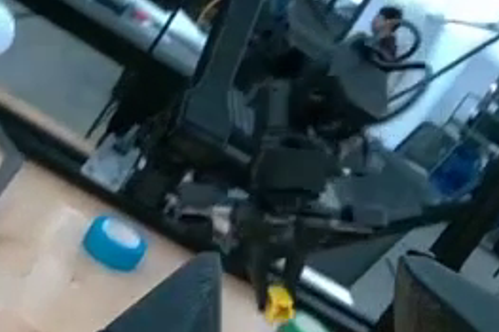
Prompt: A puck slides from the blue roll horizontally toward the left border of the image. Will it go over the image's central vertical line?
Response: no

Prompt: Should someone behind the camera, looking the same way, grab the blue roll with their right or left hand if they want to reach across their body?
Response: right

